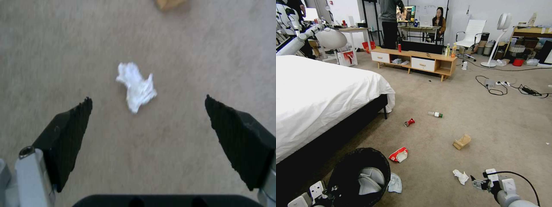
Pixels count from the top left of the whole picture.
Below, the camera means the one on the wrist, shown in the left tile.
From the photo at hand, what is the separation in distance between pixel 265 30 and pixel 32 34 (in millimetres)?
762

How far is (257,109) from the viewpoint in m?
0.413

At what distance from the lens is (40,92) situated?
1.086 ft

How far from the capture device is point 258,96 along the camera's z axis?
426mm

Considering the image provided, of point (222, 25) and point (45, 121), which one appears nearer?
point (45, 121)

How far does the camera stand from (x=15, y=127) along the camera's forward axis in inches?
11.96

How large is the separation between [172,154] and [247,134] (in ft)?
0.891

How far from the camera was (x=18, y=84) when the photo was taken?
32.8 cm

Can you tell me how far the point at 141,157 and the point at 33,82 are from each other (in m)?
0.294

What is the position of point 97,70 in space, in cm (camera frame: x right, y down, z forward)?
(-10.8, -6.5, 36.8)

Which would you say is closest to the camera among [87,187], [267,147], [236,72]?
[267,147]

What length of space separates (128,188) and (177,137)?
15.1 centimetres

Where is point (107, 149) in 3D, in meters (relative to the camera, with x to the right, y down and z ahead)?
(-0.070, 0.080, 0.322)

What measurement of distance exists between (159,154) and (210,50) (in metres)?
0.304

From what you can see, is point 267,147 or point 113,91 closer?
point 267,147

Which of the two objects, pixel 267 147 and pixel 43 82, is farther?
pixel 43 82

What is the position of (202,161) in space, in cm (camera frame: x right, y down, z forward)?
(16.1, 11.1, 34.8)

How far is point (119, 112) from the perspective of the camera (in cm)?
34.8

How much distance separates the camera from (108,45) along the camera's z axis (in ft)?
1.289

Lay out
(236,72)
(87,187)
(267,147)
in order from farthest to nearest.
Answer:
(236,72) > (87,187) > (267,147)

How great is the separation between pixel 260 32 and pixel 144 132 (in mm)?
516

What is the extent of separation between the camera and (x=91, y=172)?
0.997ft

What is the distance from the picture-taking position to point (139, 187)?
311 mm
